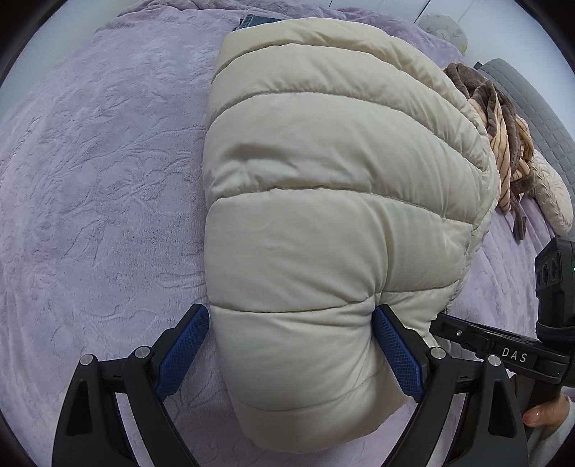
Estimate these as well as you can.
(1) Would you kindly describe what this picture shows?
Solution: A puffy cream quilted garment lies on a greyish-lavender fabric surface, with the blue-tipped black fingers of a gripper reaching in from below and a brown and cream furry item near the upper right.
(2) the cream quilted puffer jacket at (x=323, y=179) further than 40 mm from cam
Reply YES or NO.
Solution: YES
(3) If you measured straight from the point at (x=308, y=72) to the cream quilted puffer jacket at (x=323, y=179) with a ruler, what would you get? In mm, please. Leave out the unit.
Solution: 60
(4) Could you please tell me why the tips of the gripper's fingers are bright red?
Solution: They're blue, not red.
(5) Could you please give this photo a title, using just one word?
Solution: Puffer
